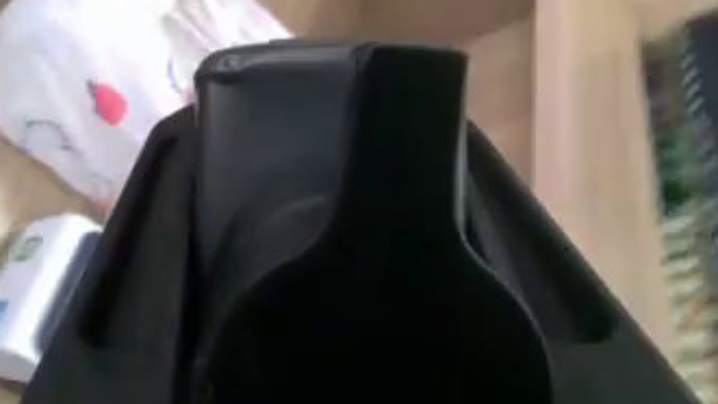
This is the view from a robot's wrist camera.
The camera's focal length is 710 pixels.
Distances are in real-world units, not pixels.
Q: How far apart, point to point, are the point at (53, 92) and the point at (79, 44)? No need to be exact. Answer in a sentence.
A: In the real scene, the point at (53, 92) and the point at (79, 44) are separated by 4 centimetres, point to point.
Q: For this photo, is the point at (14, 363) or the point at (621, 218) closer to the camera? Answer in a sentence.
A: Measured from the camera, the closer of the point at (14, 363) and the point at (621, 218) is the point at (14, 363).
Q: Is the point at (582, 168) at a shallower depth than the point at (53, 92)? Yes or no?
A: No
